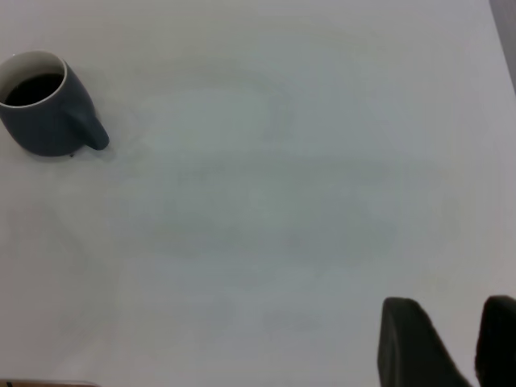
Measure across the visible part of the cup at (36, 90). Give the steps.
Physical size ≈ 11.2 cm
Endpoints: (20, 54), (67, 154)
Size in the image = √((67 − 20)² + (154 − 54)²) = 110 px
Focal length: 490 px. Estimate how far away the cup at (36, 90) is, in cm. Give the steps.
Depth = focal length × physical size ÷ size in the image = 490 × 11.2 ÷ 110 = 49.9 cm
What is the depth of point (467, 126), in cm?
56.4
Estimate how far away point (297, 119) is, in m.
0.57
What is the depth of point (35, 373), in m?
0.43
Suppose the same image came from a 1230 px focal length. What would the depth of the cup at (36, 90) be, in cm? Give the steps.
Depth = focal length × physical size ÷ size in the image = 1230 × 11.2 ÷ 110 = 125.2 cm
